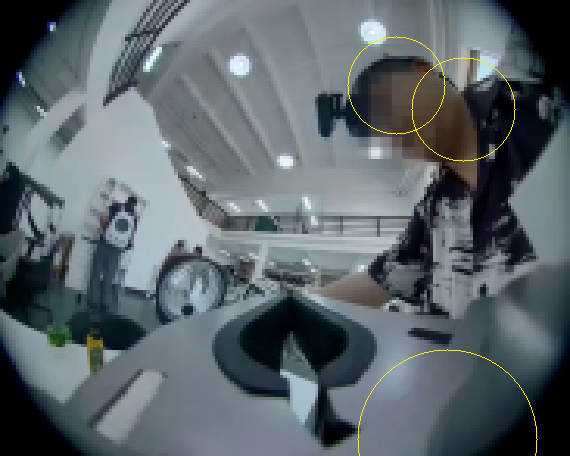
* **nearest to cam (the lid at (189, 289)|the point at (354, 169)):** lid at (189, 289)
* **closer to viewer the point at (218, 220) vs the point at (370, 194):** point at (370, 194)
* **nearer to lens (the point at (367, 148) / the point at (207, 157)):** point at (367, 148)
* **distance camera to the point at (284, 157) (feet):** 14
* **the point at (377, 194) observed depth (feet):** 15
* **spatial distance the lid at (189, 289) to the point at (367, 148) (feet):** 20
